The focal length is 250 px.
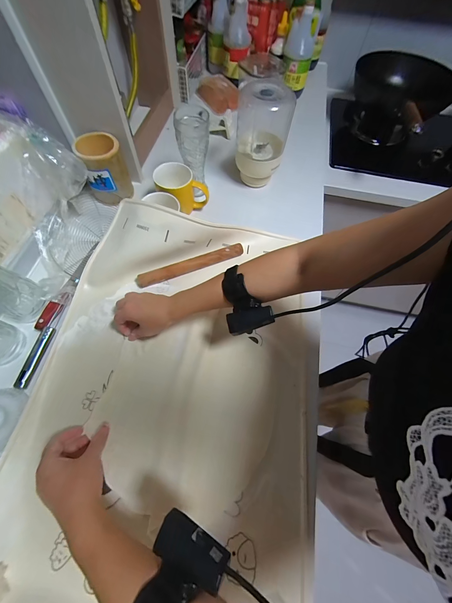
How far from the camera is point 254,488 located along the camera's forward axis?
1.199ft

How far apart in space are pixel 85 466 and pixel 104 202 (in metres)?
0.535

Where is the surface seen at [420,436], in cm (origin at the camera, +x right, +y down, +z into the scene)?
(14.9, 10.4, 19.0)

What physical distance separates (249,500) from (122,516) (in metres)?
0.179

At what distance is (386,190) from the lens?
2.626 ft

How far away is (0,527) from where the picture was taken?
0.331m

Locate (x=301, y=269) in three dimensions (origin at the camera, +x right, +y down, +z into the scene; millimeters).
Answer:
(101, -43, 332)

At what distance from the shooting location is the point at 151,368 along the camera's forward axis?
430 mm

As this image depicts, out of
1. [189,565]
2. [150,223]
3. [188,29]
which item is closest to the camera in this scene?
[189,565]

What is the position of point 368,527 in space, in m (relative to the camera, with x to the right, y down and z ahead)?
(0.218, 0.345, 0.379)

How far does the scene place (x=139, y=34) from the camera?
2.113 ft

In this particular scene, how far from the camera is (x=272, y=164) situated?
576mm

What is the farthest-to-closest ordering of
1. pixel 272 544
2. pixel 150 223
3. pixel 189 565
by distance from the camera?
pixel 150 223 > pixel 272 544 > pixel 189 565

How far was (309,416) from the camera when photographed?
16.35 inches

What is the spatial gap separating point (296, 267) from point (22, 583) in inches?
20.67

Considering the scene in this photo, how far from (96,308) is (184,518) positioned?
1.231ft

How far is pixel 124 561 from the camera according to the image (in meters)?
0.241

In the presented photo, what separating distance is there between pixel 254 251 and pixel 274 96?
0.985 ft

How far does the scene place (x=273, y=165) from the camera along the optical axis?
0.579 meters

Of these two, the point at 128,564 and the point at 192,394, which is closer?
the point at 128,564

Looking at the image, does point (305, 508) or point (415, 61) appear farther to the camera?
point (415, 61)

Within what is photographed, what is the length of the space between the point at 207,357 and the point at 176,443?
0.459 ft
